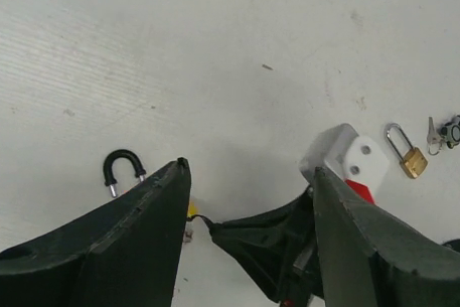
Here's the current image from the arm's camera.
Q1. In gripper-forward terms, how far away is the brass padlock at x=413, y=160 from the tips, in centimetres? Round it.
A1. 22 centimetres.

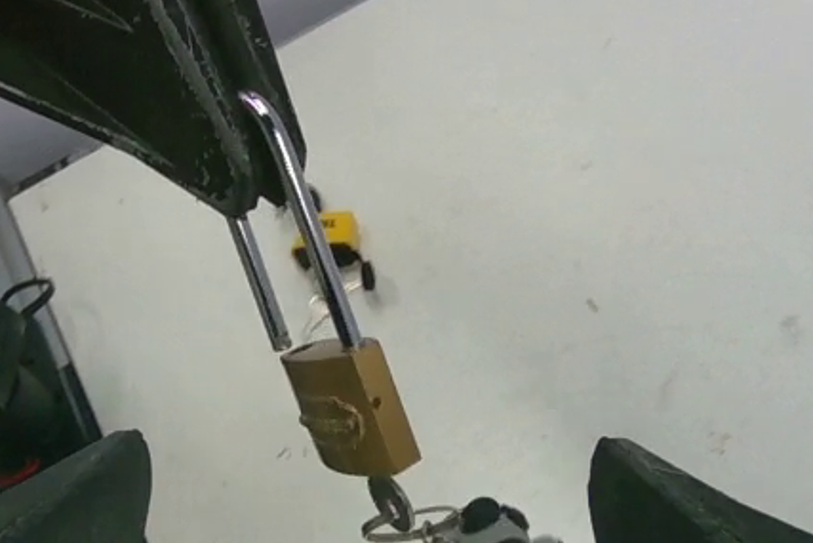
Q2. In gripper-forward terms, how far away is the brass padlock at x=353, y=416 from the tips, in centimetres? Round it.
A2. 1 centimetre.

